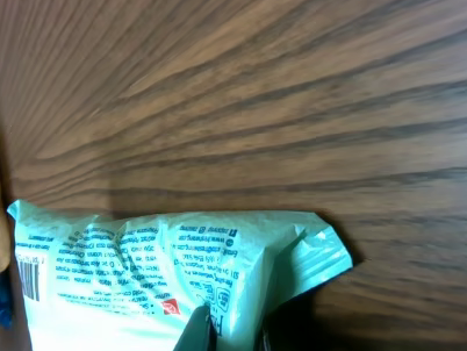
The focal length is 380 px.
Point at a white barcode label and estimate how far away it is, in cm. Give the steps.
Position in the image: (30, 259)
Opposite edges: (30, 251), (35, 299)
Size in pixels = sqrt((35 - 30)^2 + (299 - 251)^2) = 48 px
Actual size ≈ 1.7 cm
Depth = focal length * actual size / size in pixels = 380 * 1.7 / 48 = 13.5 cm
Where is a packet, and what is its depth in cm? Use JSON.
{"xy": [119, 276], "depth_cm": 11.4}
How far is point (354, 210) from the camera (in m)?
0.078
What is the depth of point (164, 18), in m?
0.116
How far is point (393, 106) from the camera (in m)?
0.069
